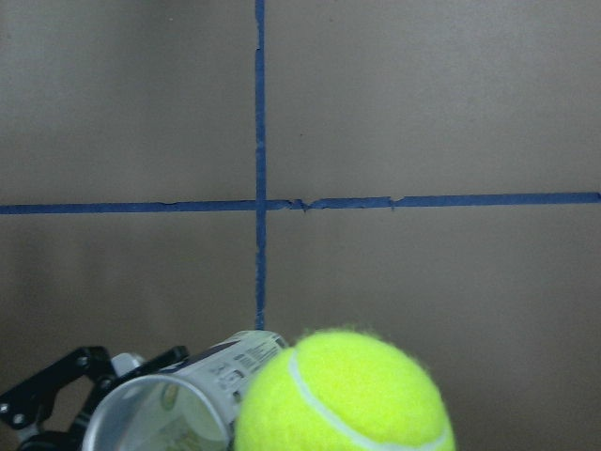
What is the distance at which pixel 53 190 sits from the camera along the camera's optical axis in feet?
1.53

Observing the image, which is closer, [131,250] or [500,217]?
[500,217]

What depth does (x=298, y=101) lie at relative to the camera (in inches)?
17.02

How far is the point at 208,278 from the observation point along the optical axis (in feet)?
1.41

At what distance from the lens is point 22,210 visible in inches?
18.51

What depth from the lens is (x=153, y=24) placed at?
0.47 m

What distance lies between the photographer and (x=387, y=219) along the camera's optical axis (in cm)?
40.8

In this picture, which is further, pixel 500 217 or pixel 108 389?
pixel 500 217

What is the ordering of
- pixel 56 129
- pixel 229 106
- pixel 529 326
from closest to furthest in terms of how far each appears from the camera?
pixel 529 326, pixel 229 106, pixel 56 129

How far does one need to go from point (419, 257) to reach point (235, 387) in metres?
0.22

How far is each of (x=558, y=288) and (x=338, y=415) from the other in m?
0.33

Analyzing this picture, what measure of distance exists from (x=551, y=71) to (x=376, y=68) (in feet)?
0.52

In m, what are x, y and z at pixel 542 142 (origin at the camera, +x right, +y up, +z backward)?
(0.218, 0.074, -0.392)

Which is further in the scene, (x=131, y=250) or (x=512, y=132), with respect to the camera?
(x=131, y=250)

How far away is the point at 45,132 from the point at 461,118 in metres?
0.43

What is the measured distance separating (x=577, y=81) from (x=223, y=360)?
38.7 centimetres

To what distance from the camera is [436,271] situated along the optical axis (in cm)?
39.7

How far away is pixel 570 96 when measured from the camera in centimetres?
39.2

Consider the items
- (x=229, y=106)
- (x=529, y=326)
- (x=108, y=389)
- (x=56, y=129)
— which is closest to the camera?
(x=108, y=389)

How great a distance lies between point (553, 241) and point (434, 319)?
12.6 cm

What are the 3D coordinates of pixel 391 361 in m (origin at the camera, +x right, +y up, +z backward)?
(0.030, -0.047, -0.147)

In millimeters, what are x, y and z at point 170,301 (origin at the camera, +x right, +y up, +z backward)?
(-131, -77, -434)

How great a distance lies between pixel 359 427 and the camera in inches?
5.13
